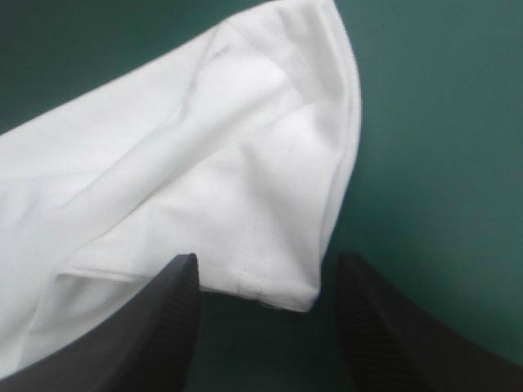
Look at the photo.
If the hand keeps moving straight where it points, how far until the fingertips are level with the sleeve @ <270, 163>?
0.7 in
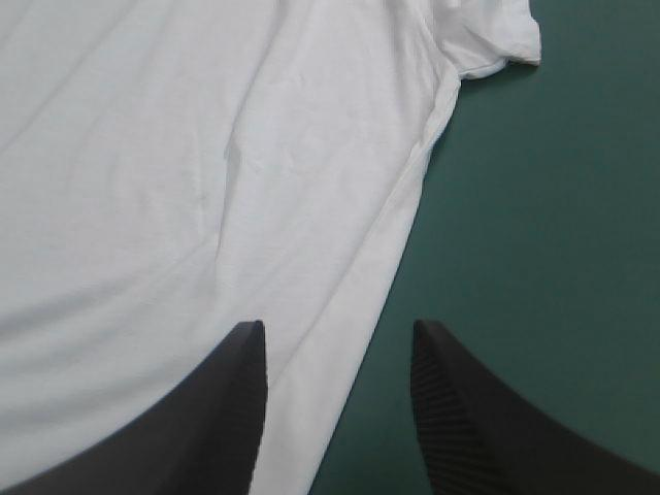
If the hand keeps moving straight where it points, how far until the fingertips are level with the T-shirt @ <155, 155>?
9.5 in
